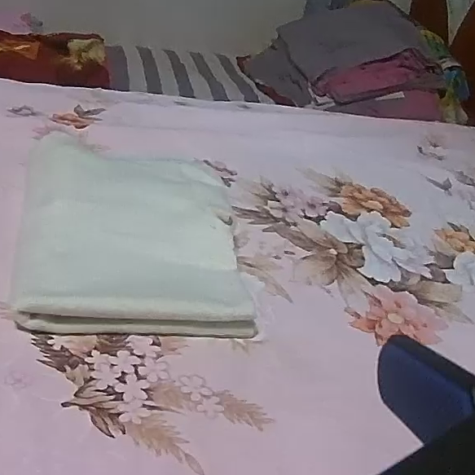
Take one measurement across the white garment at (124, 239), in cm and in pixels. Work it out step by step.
True size ≈ 19.9 cm
Edges: (21, 229), (234, 251)
Size in the image = √((234 - 21)² + (251 - 229)²) = 214 px
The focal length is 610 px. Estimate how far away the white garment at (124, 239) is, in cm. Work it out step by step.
Depth = focal length · true size / size in the image = 610 · 19.9 / 214 = 56.7 cm
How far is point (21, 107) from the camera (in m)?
0.83
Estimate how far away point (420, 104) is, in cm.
170.4
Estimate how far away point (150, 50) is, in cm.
223.0
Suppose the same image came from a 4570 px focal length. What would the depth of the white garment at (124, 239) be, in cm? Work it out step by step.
Depth = focal length · true size / size in the image = 4570 · 19.9 / 214 = 425.0 cm
